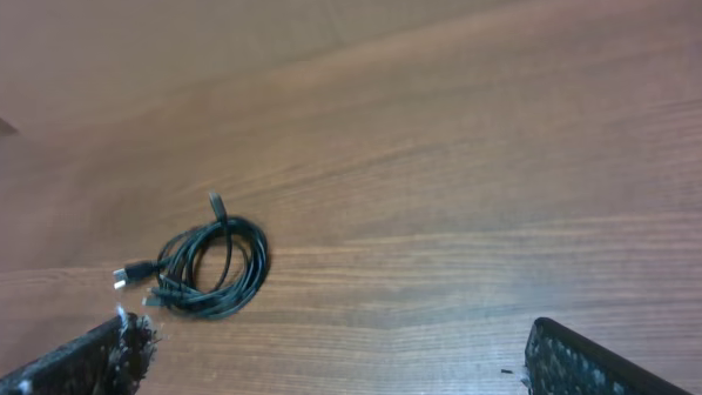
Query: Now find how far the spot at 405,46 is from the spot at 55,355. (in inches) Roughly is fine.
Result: Approx. 23 in.
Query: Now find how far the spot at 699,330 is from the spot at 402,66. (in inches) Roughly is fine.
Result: Approx. 17 in.
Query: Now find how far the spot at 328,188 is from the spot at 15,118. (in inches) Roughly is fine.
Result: Approx. 33 in.
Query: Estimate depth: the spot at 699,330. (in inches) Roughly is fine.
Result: Approx. 10 in.
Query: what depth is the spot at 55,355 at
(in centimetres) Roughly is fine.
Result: Approx. 7 cm.
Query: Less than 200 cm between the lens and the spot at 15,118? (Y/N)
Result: Y.
